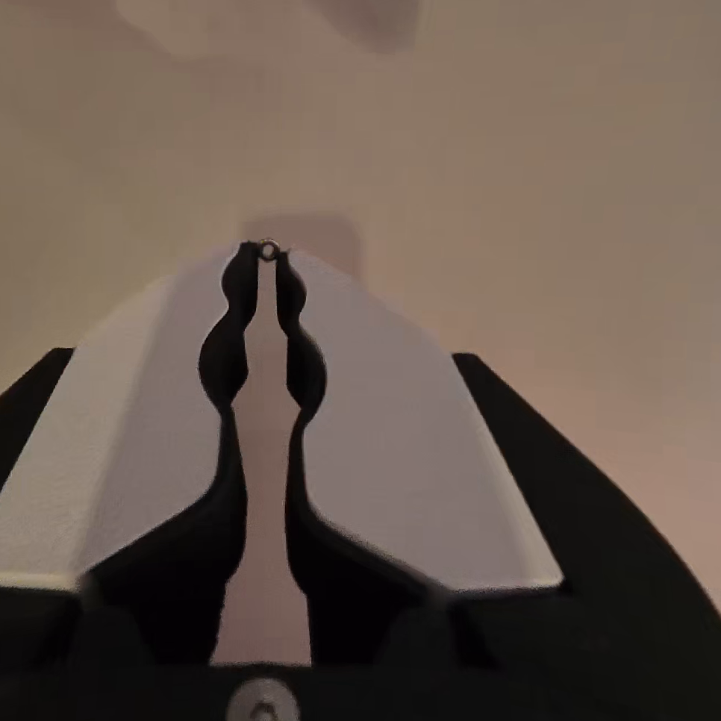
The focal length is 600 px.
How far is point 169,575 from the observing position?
67 millimetres

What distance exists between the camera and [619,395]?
279 millimetres

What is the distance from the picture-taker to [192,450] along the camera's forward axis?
7.6 cm

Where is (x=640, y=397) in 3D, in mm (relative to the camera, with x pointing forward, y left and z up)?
(281, -115, -13)

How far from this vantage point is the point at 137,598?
0.215 ft

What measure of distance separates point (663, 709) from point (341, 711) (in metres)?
0.029

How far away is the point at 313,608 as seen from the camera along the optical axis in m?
0.242

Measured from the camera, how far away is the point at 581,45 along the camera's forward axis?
11.05 inches

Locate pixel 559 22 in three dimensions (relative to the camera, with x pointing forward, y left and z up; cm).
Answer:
(27.8, -8.8, 15.6)

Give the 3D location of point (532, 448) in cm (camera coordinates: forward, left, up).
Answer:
(8.5, -2.1, -1.1)

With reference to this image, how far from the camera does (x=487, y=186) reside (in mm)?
268

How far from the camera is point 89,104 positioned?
0.744 ft

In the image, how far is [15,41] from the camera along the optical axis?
0.219 m
